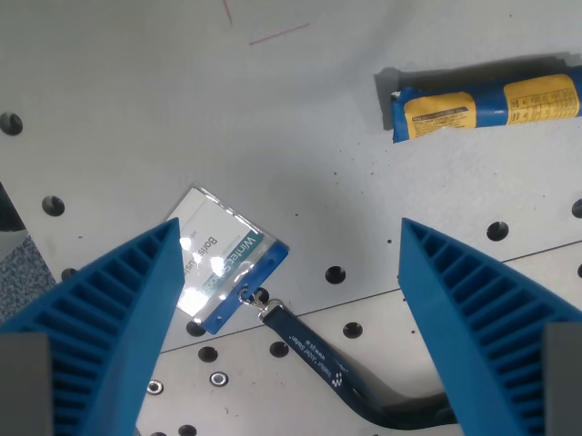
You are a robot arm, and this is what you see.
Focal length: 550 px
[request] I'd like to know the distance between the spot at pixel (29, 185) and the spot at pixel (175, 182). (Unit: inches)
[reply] 4.5in
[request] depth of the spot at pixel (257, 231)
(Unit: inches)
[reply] 17.9in
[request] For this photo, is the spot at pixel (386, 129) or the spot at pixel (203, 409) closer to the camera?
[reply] the spot at pixel (386, 129)
